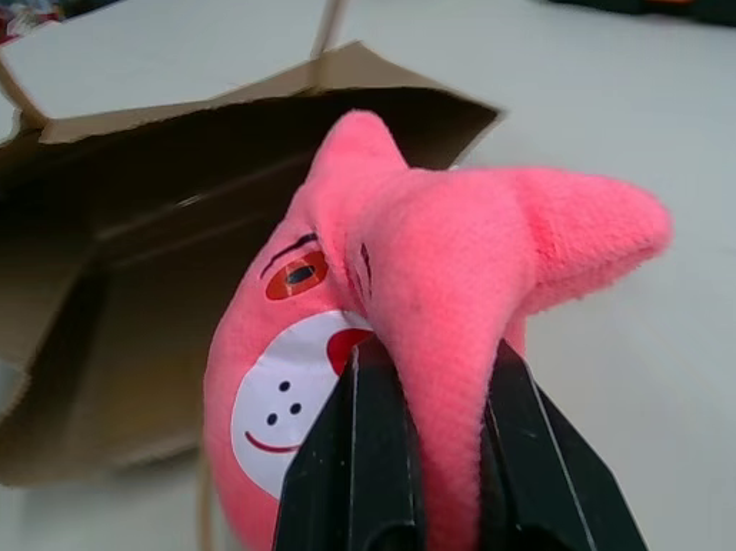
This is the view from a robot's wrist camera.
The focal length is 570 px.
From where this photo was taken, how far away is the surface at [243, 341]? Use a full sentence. In this image, the depth of the surface at [243, 341] is roughly 4.9 inches.
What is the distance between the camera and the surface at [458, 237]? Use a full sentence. Relative to the camera, the surface at [458, 237] sits at a depth of 2.9 inches.
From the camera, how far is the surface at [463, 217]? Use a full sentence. The depth of the surface at [463, 217] is 3.0 inches.
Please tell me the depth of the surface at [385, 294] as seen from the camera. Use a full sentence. The range from the camera to the surface at [385, 294] is 3.1 inches.
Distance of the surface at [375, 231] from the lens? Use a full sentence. The surface at [375, 231] sits 3.7 inches from the camera.
